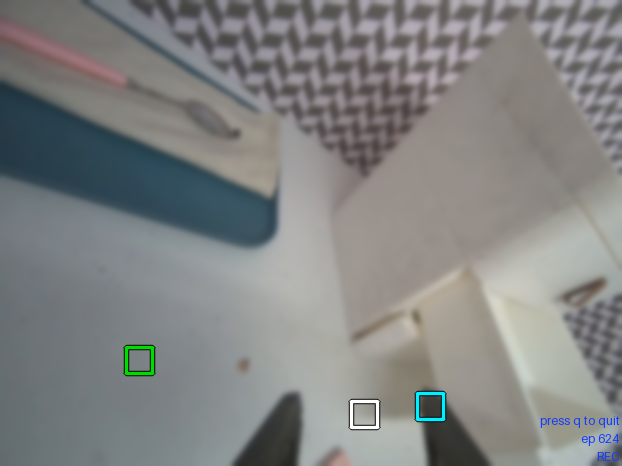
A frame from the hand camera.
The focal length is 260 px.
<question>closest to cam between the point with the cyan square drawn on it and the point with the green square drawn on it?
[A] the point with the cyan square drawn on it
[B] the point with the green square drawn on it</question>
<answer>A</answer>
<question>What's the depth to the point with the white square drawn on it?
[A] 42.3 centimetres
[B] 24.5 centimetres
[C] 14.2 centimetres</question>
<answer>B</answer>
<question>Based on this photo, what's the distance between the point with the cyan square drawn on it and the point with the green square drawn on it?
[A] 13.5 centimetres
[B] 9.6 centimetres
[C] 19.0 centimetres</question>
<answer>C</answer>
